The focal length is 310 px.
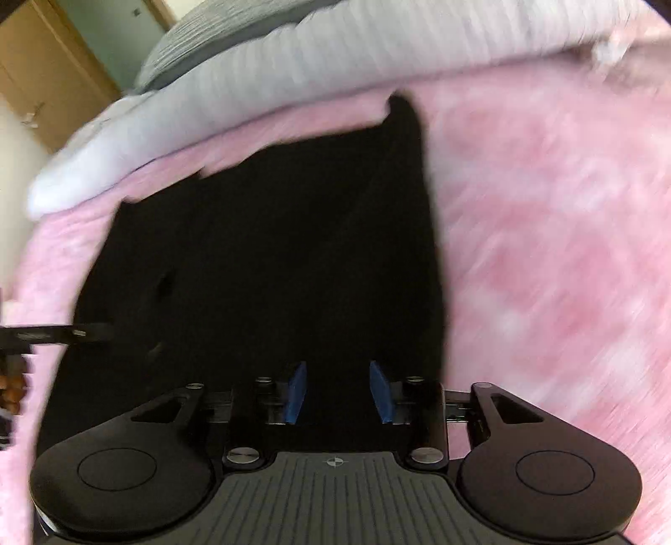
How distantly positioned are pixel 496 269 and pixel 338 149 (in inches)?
6.21

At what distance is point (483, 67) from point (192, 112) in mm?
367

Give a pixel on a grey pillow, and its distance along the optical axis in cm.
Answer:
(200, 46), 31.1 cm

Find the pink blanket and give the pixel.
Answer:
(545, 252)

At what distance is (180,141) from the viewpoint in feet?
1.249

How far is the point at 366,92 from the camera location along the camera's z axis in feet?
0.898

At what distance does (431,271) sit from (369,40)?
0.263m

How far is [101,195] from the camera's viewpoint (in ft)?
1.388

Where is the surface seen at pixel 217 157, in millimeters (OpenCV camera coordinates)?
(-129, -145, 306)

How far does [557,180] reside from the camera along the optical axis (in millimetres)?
158

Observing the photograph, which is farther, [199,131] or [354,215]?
[199,131]

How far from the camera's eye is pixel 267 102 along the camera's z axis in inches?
12.76

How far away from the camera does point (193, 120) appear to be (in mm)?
356

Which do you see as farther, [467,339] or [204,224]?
[204,224]

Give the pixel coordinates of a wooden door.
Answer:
(46, 74)

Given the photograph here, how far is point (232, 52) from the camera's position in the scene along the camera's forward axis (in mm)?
282

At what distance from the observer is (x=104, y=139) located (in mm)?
384

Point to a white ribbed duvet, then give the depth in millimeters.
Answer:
(210, 108), 338 millimeters

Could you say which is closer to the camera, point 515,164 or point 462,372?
point 462,372

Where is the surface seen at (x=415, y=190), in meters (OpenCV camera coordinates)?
(0.052, -0.063, 0.189)

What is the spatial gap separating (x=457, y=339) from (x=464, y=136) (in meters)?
0.158
